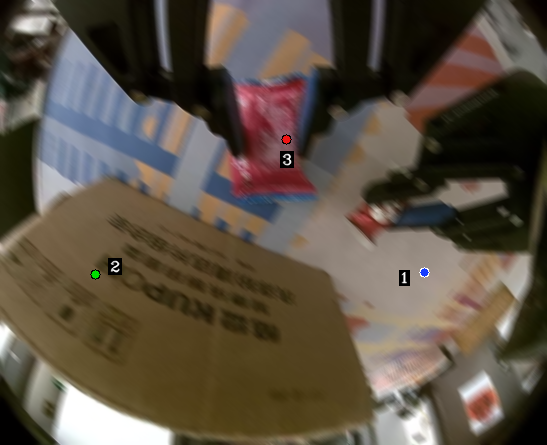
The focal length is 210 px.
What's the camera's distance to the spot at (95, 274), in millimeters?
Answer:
70 millimetres
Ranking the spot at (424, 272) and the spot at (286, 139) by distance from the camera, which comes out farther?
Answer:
the spot at (424, 272)
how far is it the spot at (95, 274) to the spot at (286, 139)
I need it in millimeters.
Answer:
121 millimetres
